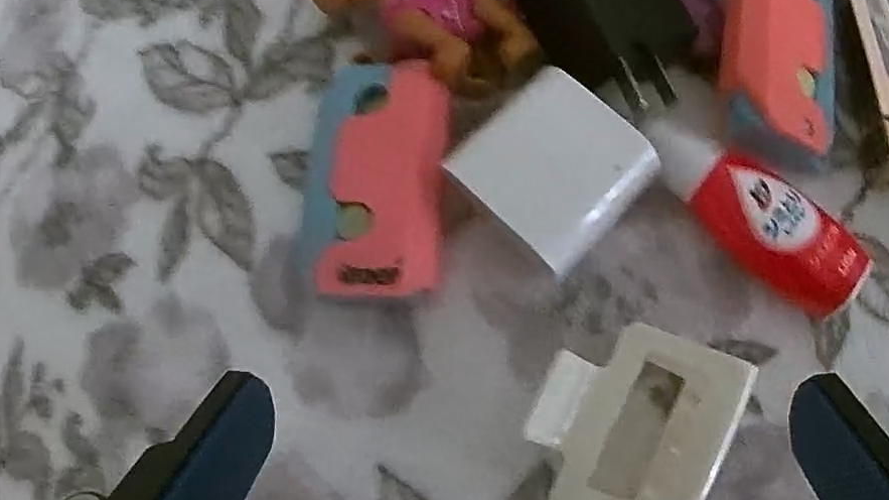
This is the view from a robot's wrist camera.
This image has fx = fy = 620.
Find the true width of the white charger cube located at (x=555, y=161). It measures about 4.2 cm.
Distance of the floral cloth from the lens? Looks like 20.0 cm.
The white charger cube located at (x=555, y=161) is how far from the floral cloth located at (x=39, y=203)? Roughly 21.5 cm in a straight line.
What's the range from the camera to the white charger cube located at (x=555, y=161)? It's 15.9 cm away.
